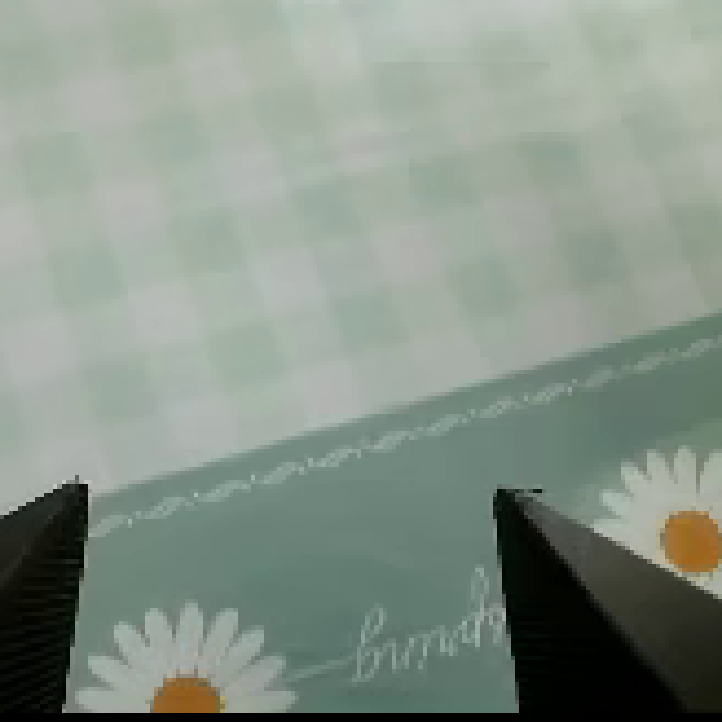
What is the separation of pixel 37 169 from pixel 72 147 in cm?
2.6

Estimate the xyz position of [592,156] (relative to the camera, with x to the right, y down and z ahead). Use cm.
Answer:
(15.2, -13.5, 70.5)

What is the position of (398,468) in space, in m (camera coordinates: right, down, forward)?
(0.022, 0.063, 0.623)

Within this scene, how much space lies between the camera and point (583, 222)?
2.261 ft

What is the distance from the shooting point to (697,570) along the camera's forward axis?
63.4 centimetres

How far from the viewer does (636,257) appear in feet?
2.256

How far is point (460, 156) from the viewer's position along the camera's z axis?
689mm

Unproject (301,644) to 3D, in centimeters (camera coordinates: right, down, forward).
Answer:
(-3.3, 15.8, 58.6)

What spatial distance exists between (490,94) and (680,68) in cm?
13.8

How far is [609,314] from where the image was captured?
2.208 ft

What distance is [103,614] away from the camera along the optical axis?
0.573m

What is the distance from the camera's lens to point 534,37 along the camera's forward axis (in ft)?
2.380

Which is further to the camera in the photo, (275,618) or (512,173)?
(512,173)

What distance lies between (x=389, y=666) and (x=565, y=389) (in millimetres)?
198

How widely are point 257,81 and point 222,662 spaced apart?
362 mm

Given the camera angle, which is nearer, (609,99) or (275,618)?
(275,618)

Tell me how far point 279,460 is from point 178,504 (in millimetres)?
63

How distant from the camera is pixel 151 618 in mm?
577

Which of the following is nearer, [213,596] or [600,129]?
[213,596]

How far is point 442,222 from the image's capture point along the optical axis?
673 millimetres

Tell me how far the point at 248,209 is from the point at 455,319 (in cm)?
14.5
